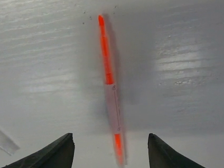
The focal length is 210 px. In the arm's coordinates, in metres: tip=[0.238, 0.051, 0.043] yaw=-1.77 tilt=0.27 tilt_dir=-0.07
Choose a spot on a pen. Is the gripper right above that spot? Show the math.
Pen: at (111, 87)
Where the gripper would land: (113, 113)
Error right in the image ≈ -0.001 m
Error up in the image ≈ 0.025 m
Image right, in the arm's axes = (cos(yaw), sin(yaw)) = (cos(-1.77), sin(-1.77)) = (-0.198, -0.980)
Image up, in the arm's axes = (-sin(yaw), cos(yaw)) = (0.980, -0.198)
Move = error right × image right + error up × image up = -0.001 × (-0.198, -0.980) + 0.025 × (0.980, -0.198) = (0.025, -0.004) m
Target = tip + move = (0.238, 0.051) + (0.025, -0.004) = (0.263, 0.047) m
Length of the move = √(0.025² + (-0.004)²) = 0.025 m
Lined up (within 0.02 m)? 0.025 ≥ 0.02, so no
